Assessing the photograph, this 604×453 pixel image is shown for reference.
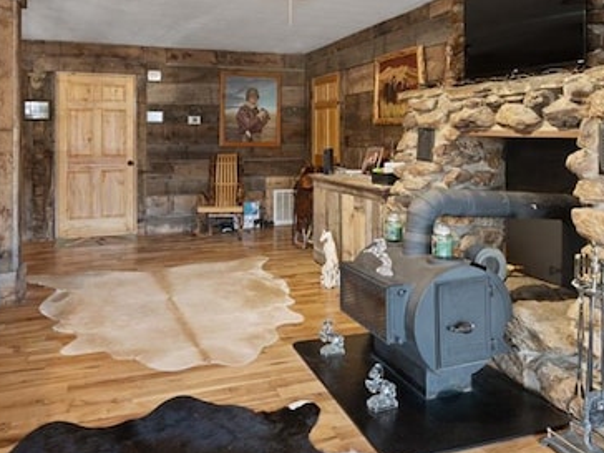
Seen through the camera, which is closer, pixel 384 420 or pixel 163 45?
pixel 384 420

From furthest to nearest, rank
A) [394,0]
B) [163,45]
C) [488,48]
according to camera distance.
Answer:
1. [163,45]
2. [394,0]
3. [488,48]

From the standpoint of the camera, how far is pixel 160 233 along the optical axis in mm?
7097

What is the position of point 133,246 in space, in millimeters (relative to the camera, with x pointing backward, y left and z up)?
(-6265, 1993, -223)

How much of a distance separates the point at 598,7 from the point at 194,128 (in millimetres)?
5347

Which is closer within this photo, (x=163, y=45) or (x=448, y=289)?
(x=448, y=289)

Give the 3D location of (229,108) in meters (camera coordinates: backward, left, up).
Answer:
(-7.25, 1.01, 1.65)

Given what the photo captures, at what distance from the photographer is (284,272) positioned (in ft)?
16.5

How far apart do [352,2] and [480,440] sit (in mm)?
3734

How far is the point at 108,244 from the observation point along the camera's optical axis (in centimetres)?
638

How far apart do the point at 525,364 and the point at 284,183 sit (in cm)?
531

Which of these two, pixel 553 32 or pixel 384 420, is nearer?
pixel 384 420

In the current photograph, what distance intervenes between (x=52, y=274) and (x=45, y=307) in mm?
1062

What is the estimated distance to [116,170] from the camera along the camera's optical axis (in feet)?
22.7

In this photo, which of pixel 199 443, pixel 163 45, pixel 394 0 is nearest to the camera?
pixel 199 443

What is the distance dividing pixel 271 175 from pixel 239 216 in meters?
0.92

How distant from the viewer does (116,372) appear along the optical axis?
291 cm

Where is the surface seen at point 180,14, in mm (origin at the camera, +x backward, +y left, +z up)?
(-5063, 1202, 2094)

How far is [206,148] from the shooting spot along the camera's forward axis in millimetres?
7288

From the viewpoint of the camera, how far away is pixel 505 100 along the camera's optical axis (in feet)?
10.1

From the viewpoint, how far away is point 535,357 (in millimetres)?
2749

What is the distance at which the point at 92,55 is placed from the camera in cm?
658

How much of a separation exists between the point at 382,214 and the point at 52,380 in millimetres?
2601
